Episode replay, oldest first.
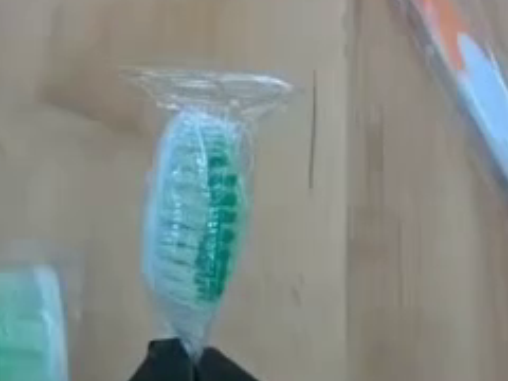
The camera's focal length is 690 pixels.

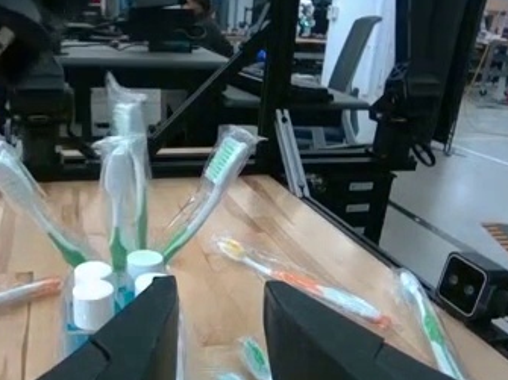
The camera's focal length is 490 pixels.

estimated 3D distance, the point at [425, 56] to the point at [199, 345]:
649 millimeters
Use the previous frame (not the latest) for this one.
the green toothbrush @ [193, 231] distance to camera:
119 millimeters
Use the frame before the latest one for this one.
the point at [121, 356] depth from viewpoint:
157 millimeters
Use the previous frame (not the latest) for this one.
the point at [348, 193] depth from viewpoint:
211 millimeters
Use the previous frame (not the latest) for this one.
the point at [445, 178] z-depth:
233 millimeters
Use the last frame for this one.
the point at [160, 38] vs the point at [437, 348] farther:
the point at [160, 38]
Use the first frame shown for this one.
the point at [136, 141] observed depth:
182 millimeters
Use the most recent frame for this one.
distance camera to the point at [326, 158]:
857 millimeters
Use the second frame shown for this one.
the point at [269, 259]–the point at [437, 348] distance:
191 millimeters
